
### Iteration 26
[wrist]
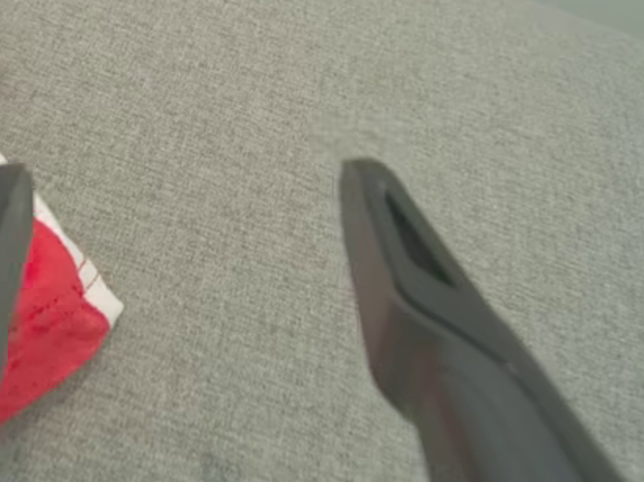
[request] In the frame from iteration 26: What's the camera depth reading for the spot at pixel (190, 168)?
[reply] I'd estimate 23.1 cm.

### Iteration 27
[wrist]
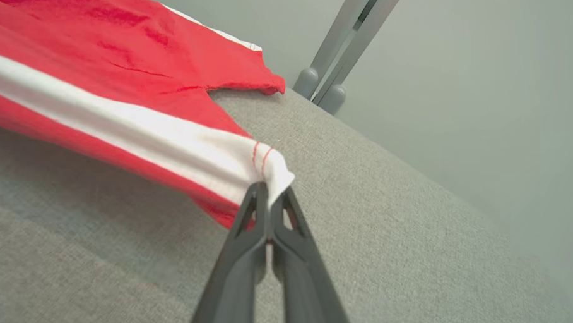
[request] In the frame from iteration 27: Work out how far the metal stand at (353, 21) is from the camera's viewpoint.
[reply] Depth: 58.6 cm.
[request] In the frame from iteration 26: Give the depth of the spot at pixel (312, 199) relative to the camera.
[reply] 24.4 cm.
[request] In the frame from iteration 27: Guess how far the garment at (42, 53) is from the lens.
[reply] 18.9 cm.
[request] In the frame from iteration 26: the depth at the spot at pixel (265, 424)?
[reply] Its depth is about 20.1 cm.
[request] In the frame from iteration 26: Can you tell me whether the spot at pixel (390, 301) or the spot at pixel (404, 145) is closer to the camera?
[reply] It's the spot at pixel (390, 301).
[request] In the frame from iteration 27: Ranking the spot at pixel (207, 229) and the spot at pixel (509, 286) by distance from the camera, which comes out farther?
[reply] It's the spot at pixel (509, 286).
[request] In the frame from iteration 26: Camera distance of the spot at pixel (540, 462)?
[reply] I'd say 7.4 cm.
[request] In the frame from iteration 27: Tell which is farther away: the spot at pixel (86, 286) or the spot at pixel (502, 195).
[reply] My answer is the spot at pixel (502, 195).
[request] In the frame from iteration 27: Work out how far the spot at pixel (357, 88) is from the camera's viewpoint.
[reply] I'd say 66.5 cm.
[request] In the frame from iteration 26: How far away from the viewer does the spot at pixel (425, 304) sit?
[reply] About 8.7 cm from the camera.
